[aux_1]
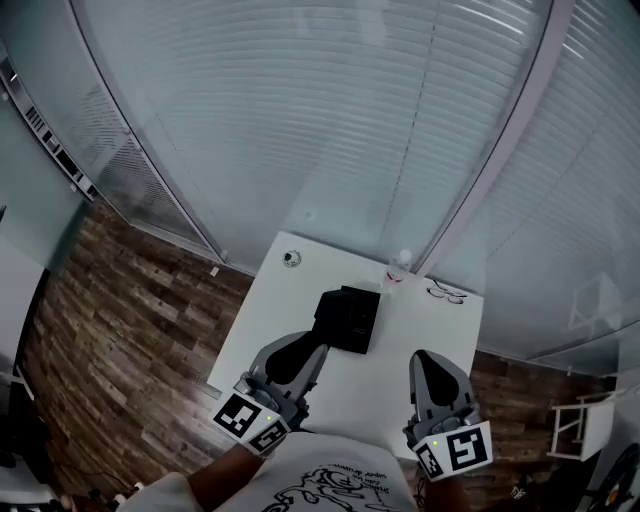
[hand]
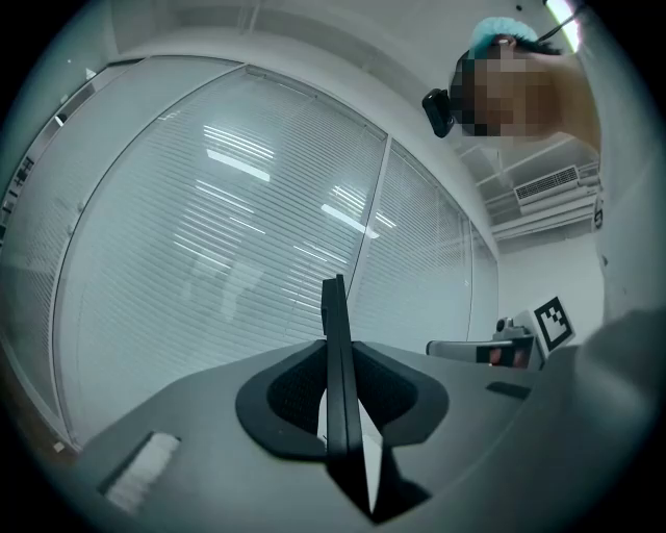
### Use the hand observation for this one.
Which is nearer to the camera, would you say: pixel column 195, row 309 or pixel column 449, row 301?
pixel column 195, row 309

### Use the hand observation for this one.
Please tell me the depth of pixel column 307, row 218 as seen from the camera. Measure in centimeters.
54.9 centimeters

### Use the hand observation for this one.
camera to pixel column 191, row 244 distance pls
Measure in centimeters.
37.9 centimeters

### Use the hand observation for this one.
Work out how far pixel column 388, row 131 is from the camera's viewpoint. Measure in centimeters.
86.0 centimeters

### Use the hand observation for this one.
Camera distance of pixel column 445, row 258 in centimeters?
90.3 centimeters

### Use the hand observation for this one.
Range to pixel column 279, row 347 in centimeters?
44.9 centimeters

